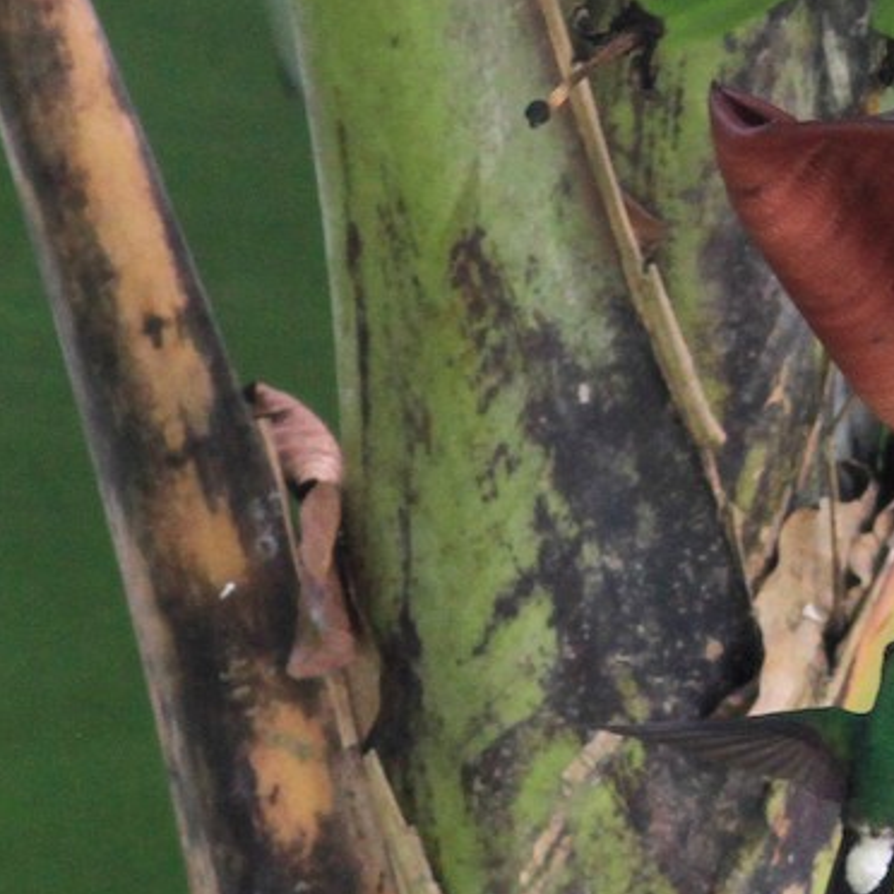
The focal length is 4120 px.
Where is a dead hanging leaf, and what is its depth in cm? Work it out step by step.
Position in the image: (313, 529)
Endpoints: (291, 397), (332, 674)
Span in pixels = sqrt((332 - 291)^2 + (674 - 397)^2) = 280 px
Real span: about 7.3 cm
Depth = focal length * real span / span in pixels = 4120 * 7.3 / 280 = 107.4 cm
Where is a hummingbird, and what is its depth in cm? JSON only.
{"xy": [885, 775], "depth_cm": 102.7}
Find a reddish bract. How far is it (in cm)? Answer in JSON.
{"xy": [880, 253], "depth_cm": 95.1}
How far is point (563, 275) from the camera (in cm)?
107.8
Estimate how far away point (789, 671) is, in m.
1.088
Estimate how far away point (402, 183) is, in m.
1.074
